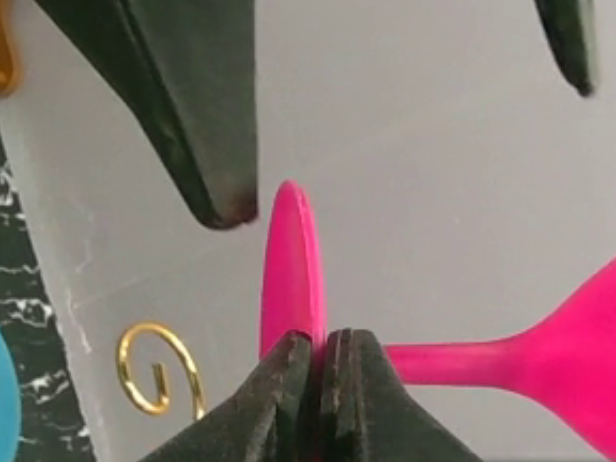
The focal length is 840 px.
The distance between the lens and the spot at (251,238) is 69 cm.
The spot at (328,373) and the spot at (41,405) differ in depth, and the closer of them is the spot at (328,373).
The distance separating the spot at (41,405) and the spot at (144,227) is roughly 16 cm.
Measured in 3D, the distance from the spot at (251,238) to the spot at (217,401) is 13 cm.
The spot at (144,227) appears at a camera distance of 72 cm.
